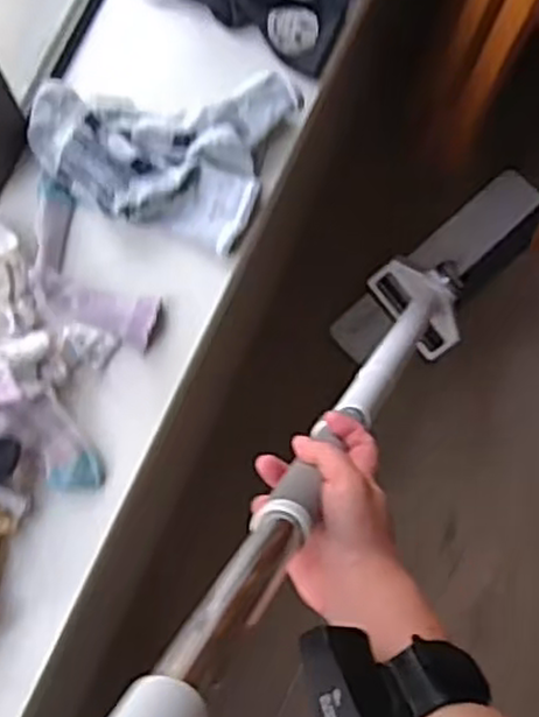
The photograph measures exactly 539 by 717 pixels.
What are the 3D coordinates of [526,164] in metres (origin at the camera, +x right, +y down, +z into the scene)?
(0.454, -0.333, 1.564)

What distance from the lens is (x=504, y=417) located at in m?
1.277

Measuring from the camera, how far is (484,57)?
1007mm

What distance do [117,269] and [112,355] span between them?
0.082 metres

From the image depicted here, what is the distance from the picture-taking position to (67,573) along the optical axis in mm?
734

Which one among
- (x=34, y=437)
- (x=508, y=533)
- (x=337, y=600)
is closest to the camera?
(x=337, y=600)

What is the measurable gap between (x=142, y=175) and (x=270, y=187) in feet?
0.414

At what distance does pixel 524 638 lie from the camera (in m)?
1.185

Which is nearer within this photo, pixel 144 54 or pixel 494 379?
pixel 144 54

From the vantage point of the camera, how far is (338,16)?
2.896ft

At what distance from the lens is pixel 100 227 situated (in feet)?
2.668

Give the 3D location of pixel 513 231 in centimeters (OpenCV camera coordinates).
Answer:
(37.2, -18.6, 133.0)

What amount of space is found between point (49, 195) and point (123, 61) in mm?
171

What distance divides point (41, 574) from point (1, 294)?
0.260 metres

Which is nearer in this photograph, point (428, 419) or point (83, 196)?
point (83, 196)

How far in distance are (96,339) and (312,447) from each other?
355 mm

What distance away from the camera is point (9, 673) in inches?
28.20

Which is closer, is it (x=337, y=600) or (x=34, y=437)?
(x=337, y=600)

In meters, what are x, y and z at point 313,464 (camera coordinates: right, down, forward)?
(0.026, 0.064, 0.489)

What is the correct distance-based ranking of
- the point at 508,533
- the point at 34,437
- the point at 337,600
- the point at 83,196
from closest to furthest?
the point at 337,600 < the point at 34,437 < the point at 83,196 < the point at 508,533

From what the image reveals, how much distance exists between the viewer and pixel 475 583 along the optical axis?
4.037 feet

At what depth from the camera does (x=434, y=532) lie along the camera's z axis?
1270 millimetres

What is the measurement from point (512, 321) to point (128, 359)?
0.731m
